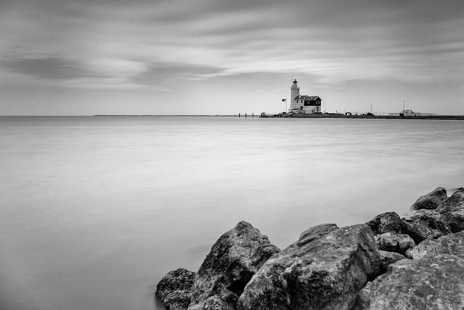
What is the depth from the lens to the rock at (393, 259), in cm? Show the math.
Edge pixels: (379, 258), (406, 258)
Actual size across the line of sight ≈ 24.3 cm
Size in the image = 406 - 379 = 27 px
Focal length ≈ 330 px
Depth = focal length * actual size / size in the image = 330 * 24.3 / 27 = 297.0 cm
